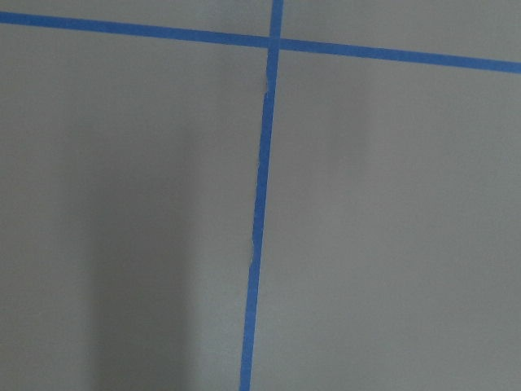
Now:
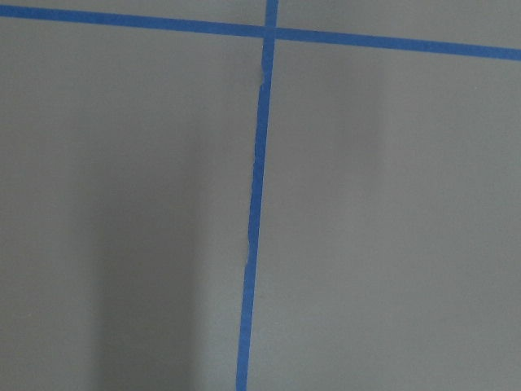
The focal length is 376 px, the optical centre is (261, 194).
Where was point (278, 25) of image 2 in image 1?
[282, 36]
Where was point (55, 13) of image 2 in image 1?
[67, 22]
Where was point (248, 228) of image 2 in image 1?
[253, 230]
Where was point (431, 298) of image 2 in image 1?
[426, 297]
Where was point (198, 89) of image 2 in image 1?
[205, 96]
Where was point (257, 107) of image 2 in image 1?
[262, 114]
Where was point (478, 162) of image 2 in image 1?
[471, 168]
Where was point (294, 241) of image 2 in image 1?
[296, 242]
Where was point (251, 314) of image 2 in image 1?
[254, 312]
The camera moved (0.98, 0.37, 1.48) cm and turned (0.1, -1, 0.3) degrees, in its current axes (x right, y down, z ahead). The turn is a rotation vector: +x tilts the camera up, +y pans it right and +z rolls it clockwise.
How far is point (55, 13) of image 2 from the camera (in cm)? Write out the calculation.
In image 1: (67, 22)
Lens distortion: small
With the camera's turn undone = (67, 22) rotated by (-0.1, 1, -0.3) degrees = (75, 25)
Shift in x = 75 - 55 = 20 px
Pixels from centre = 75 - 261 = -186 px
Depth = (focal length * move right - pixels from centre * move ahead) / shift = (376 * 0.98 - (-186) * 1.48) / 20 = (368.48 - (-275.28)) / 20 = 643.76 / 20 = 32.2 cm
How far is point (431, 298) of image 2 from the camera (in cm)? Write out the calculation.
In image 1: (426, 297)
Lens distortion: small
With the camera's turn undone = (426, 297) rotated by (-0.1, 1, -0.3) degrees = (435, 298)
Shift in x = 435 - 431 = 4 px, too small to triangulate
Depth ≈ 33.6 cm
